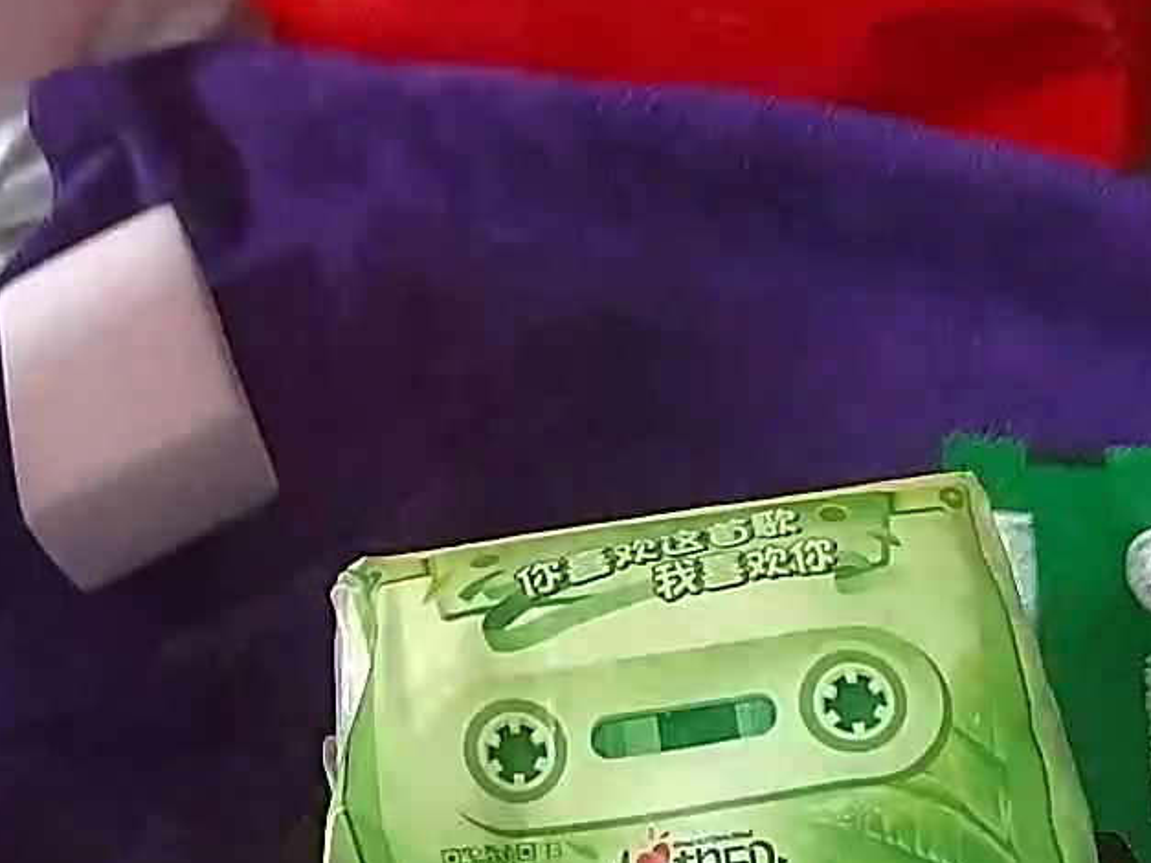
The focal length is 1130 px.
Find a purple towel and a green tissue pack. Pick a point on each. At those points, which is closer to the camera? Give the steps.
Purple towel: at (502, 300), depth ≈ 23.4 cm
Green tissue pack: at (685, 790), depth ≈ 10.3 cm
Comparison: 10.3 < 23.4
Closer: green tissue pack
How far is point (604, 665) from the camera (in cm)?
10.8
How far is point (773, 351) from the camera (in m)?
0.213
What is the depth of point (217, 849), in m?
0.180
